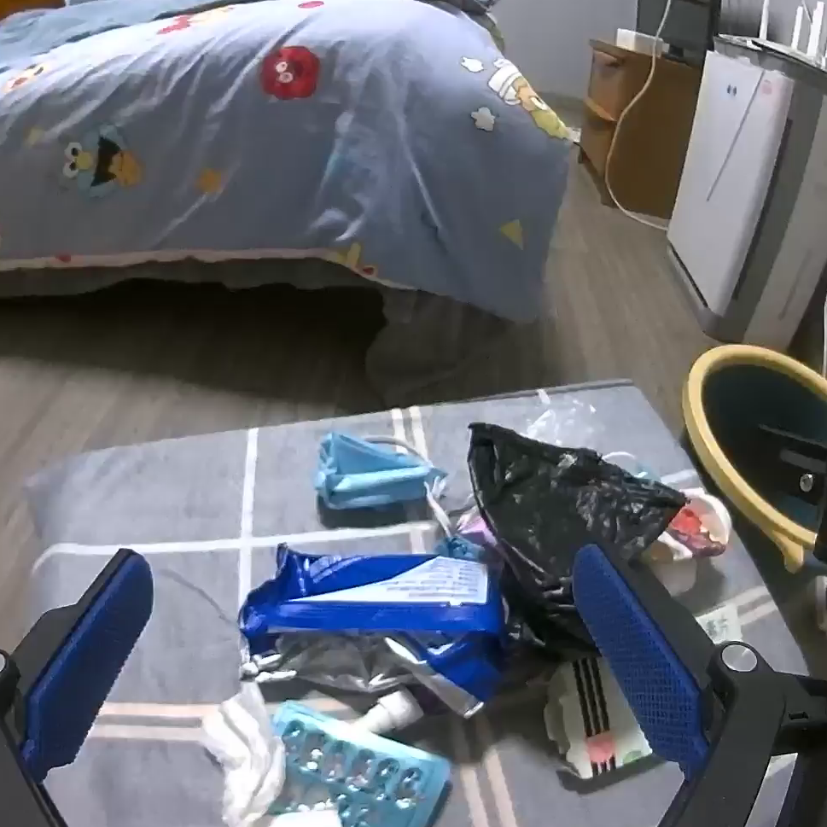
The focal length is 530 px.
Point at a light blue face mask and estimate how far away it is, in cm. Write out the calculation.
Position in the image: (357, 474)
Edges: (317, 468), (435, 485)
Size in the image = √((435 - 317)² + (485 - 468)²) = 119 px
Real size ≈ 7.9 cm
Depth = focal length · real size / size in the image = 530 · 7.9 / 119 = 35.2 cm
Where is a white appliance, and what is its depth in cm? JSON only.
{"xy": [774, 150], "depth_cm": 62.2}
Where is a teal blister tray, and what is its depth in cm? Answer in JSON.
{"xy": [386, 789], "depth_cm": 21.2}
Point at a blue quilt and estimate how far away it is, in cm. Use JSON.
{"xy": [338, 115], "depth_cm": 55.8}
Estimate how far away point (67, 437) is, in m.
0.712
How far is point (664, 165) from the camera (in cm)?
123.6
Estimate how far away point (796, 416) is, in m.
0.438
